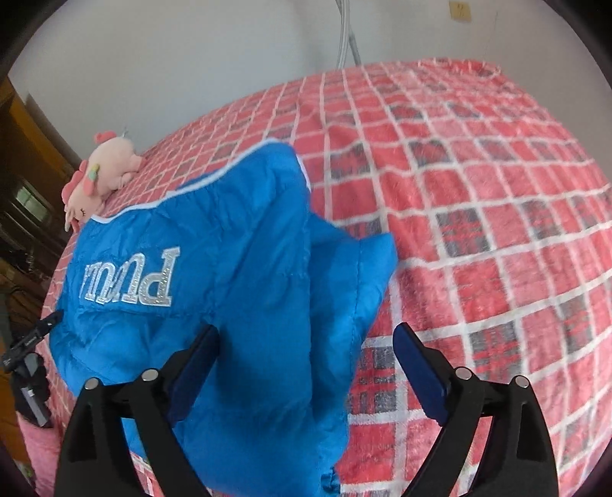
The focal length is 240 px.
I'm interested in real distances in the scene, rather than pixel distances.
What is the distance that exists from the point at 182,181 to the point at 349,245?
0.325 metres

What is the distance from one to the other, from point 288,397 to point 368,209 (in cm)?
15.8

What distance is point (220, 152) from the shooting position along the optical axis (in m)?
0.337

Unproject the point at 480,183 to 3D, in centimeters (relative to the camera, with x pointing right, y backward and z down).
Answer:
(16.7, -17.0, -7.4)

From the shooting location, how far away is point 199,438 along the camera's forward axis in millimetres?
89

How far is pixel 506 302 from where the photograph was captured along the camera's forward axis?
120 mm

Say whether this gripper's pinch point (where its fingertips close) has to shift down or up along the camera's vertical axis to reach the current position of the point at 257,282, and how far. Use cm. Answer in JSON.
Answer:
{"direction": "up", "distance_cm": 2.4}

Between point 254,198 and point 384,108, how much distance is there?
24.9 cm

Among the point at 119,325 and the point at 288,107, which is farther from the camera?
the point at 288,107

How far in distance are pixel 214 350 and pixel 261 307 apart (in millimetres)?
34

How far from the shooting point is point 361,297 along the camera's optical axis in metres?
0.119

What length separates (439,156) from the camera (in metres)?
0.198

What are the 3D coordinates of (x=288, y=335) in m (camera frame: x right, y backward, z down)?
(-0.008, -0.108, 0.035)

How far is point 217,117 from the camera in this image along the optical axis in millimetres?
461

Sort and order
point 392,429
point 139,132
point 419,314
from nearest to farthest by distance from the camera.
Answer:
point 392,429
point 419,314
point 139,132

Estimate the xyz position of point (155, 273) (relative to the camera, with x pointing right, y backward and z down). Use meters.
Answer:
(-0.125, -0.167, 0.011)

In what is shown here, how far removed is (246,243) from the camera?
15.1 centimetres

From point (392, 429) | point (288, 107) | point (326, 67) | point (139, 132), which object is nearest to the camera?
point (392, 429)

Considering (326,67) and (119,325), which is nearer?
(119,325)

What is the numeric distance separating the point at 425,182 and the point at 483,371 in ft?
0.544

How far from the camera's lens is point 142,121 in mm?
860

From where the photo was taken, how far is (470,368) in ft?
0.365

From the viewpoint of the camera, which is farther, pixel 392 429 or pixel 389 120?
pixel 389 120

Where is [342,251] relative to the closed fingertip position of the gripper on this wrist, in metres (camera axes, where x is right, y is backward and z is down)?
(0.020, -0.007, -0.042)

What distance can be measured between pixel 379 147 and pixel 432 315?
18.3cm

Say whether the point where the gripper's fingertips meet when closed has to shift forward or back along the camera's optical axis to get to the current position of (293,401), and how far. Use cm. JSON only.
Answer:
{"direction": "back", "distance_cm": 3.6}

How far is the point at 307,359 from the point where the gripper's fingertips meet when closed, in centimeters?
3.0
